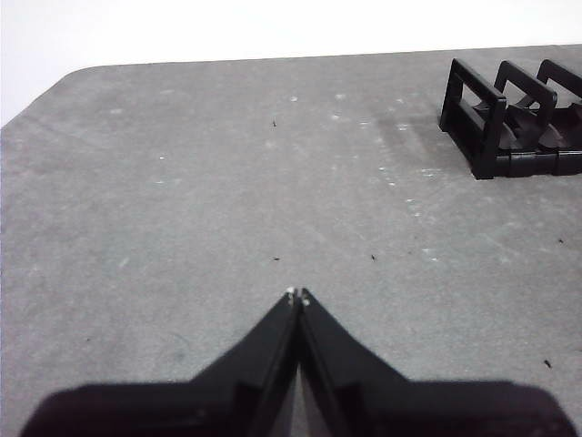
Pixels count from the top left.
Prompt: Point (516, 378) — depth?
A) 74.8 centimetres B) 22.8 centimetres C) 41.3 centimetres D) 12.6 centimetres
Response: B) 22.8 centimetres

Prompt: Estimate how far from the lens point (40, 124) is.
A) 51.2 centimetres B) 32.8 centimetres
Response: A) 51.2 centimetres

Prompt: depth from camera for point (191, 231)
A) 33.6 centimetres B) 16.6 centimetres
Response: A) 33.6 centimetres

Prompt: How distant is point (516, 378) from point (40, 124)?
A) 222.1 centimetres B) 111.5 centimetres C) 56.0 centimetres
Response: C) 56.0 centimetres

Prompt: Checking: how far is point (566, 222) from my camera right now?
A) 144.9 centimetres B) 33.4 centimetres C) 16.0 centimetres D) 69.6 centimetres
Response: B) 33.4 centimetres

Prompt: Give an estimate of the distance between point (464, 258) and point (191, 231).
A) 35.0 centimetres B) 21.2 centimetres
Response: B) 21.2 centimetres

